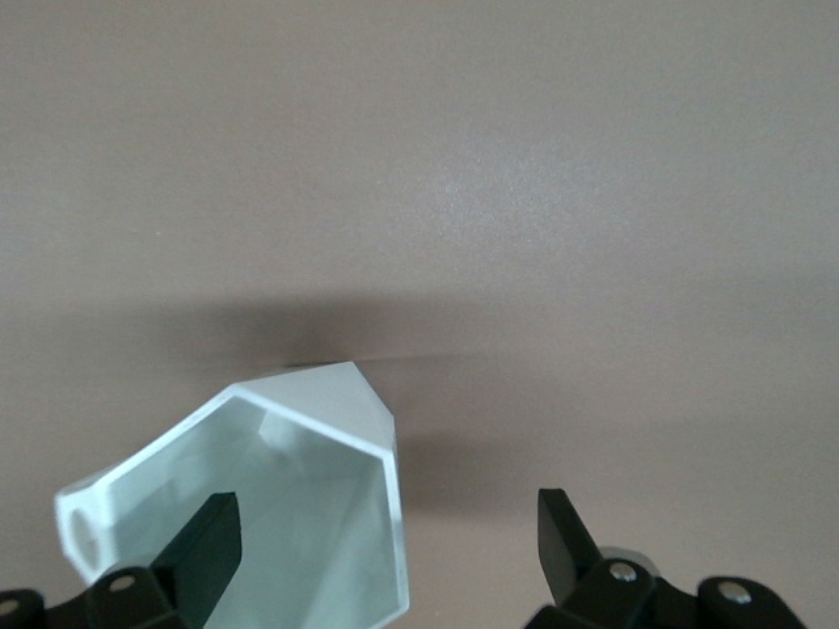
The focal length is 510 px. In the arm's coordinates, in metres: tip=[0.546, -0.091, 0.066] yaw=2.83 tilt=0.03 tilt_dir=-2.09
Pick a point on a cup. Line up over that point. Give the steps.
Cup: pixel (308, 518)
Spot straight below the gripper: (396, 437)
Offset right in the image ≈ -0.035 m
Offset up in the image ≈ -0.024 m
Image right, in the arm's axes = (cos(yaw), sin(yaw)) = (cos(2.83), sin(2.83)) = (-0.952, 0.307)
Image up, in the arm's axes = (-sin(yaw), cos(yaw)) = (-0.307, -0.952)
Move = offset right × image right + offset up × image up = -0.035 × (-0.952, 0.307) + (-0.024) × (-0.307, -0.952) = (0.041, 0.012) m
Goal = tip + move = (0.546, -0.091) + (0.041, 0.012) = (0.587, -0.079) m
Length of the move = √(0.041² + 0.012²) = 0.043 m
Lined up before moving (within 0.02 m)? 0.043 ≥ 0.02, so no
